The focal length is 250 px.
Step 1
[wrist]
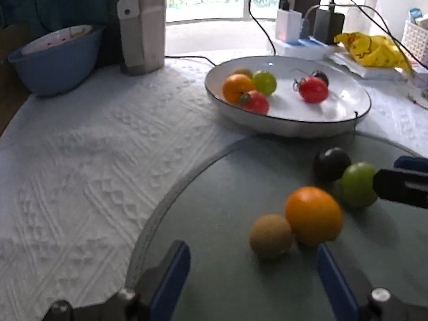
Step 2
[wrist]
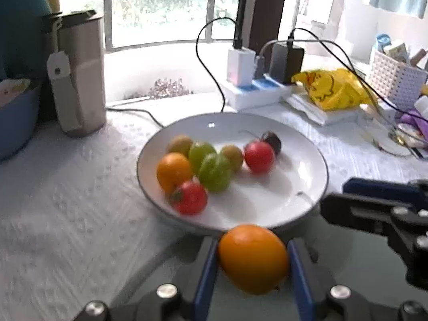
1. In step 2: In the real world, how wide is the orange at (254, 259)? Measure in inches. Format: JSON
{"result_in": 1.4}
